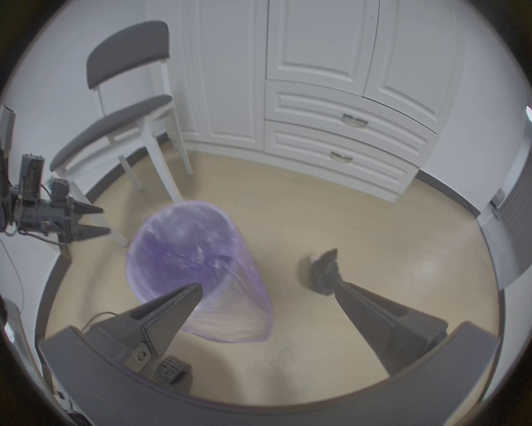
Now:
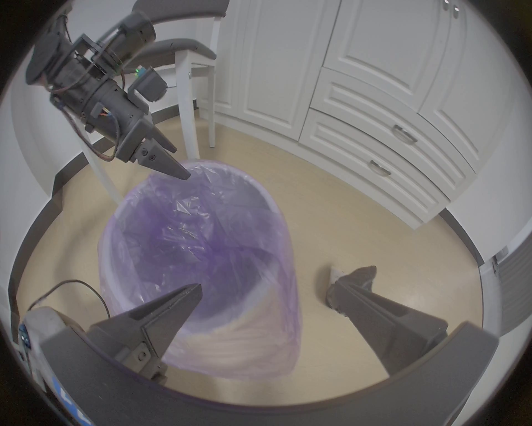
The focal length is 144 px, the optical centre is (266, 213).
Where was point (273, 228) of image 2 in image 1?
[231, 238]
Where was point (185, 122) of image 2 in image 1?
[159, 169]
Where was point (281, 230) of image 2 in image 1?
[236, 239]
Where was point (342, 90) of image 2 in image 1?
[288, 97]
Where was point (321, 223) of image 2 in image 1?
[295, 220]
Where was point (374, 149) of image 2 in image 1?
[331, 141]
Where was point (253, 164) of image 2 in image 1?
[228, 183]
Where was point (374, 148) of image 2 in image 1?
[331, 140]
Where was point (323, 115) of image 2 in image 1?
[278, 123]
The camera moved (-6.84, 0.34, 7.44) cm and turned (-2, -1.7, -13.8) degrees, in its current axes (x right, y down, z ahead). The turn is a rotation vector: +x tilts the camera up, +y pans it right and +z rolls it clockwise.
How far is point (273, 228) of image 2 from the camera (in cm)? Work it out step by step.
Same point in image 1: (231, 238)
Lens distortion: small
Without the rotation = (231, 238) rotated by (2, 1.7, 13.8) degrees = (231, 224)
Shift in x = 231 - 273 = -42 px
Pixels from centre = 231 - 266 = -35 px
Depth = (focal length * move right - pixels from centre * move ahead) / shift = (144 * (-6.84) - (-35) * 7.44) / (-42) = (-984.96 - (-260.4)) / (-42) = -724.56 / (-42) = 17.3 cm
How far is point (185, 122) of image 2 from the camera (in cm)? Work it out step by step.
Same point in image 1: (159, 169)
Lens distortion: too large to triangulate
Estimated depth ≈ 25.2 cm
